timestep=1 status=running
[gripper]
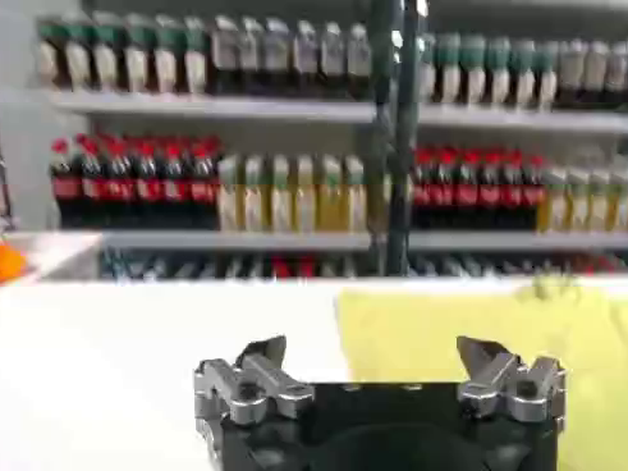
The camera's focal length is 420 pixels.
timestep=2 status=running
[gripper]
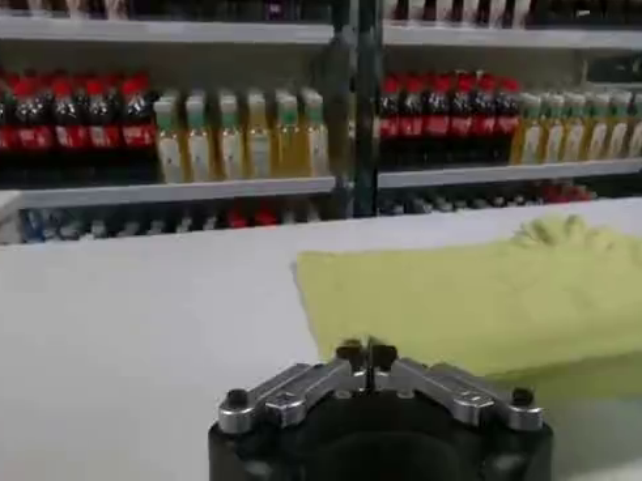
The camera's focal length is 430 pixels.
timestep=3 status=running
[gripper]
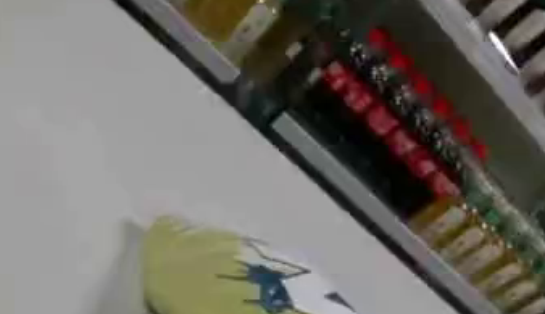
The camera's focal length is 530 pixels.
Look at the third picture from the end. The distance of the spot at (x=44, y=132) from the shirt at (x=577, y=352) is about 1.263 m.
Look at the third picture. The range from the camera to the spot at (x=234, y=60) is 1.052 m.
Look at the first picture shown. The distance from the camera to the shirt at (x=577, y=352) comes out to 0.434 m.
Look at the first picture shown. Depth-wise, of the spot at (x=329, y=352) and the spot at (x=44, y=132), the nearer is the spot at (x=329, y=352).
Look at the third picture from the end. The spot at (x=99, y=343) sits 0.461 m from the camera.
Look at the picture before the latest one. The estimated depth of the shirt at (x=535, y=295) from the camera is 0.440 m.
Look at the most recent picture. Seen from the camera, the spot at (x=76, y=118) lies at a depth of 0.292 m.
